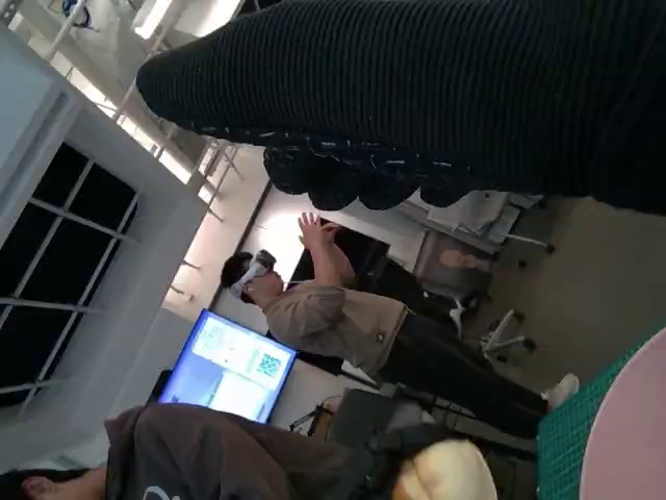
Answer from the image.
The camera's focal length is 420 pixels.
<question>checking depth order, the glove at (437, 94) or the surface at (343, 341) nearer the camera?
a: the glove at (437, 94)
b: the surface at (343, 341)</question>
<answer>a</answer>
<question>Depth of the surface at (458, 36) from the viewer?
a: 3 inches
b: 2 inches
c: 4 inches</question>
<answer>a</answer>
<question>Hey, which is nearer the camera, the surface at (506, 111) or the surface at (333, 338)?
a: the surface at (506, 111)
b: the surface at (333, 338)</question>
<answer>a</answer>
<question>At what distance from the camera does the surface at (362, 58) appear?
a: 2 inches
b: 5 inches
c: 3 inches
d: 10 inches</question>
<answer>c</answer>
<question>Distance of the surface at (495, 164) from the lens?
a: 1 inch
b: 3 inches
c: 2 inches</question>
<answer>b</answer>
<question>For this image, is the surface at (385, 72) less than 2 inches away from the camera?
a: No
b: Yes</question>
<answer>a</answer>
